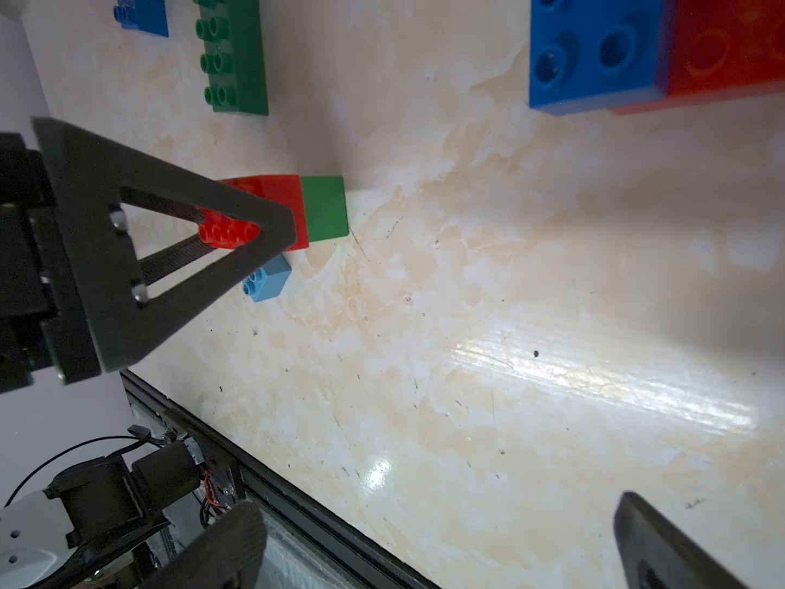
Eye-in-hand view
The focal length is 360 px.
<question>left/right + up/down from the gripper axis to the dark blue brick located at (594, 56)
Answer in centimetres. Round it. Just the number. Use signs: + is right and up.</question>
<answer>+4, +10</answer>
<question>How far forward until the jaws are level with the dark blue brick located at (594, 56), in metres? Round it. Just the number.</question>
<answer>0.04</answer>
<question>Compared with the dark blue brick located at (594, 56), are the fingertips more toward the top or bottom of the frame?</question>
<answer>bottom</answer>
